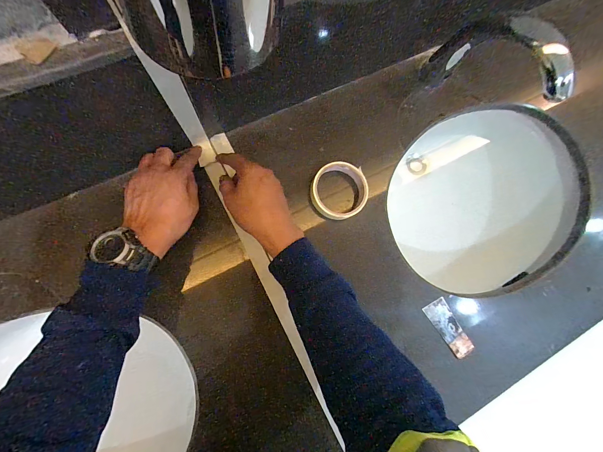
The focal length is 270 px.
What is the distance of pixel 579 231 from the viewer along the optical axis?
1.692ft

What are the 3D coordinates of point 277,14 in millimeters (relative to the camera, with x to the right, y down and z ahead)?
(-34, -299, 385)

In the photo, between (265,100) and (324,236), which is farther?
(324,236)

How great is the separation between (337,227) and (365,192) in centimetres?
8.6

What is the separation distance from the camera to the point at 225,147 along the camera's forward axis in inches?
16.84

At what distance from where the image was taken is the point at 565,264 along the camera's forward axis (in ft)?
1.60

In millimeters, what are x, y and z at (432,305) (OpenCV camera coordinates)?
(214, 130, 448)

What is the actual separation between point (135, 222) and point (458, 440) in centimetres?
39.3

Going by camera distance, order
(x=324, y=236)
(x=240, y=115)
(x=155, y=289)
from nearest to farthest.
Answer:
(x=155, y=289) < (x=240, y=115) < (x=324, y=236)

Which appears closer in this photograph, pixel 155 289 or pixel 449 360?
pixel 155 289

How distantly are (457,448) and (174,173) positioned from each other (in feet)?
1.35

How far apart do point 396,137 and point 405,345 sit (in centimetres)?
38.3

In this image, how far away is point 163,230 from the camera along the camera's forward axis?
323 mm

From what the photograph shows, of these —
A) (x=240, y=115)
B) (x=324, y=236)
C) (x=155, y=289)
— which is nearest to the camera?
(x=155, y=289)

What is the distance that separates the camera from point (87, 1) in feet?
0.69

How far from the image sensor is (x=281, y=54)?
41.3 cm

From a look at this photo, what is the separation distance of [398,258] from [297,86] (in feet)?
1.06

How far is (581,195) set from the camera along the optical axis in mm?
511

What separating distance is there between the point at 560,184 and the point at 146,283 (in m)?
0.77

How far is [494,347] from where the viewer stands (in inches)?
17.79

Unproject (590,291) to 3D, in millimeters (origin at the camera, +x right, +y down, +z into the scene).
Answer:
(513, 115, 486)

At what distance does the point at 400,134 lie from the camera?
541 millimetres

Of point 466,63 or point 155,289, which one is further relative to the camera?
point 466,63
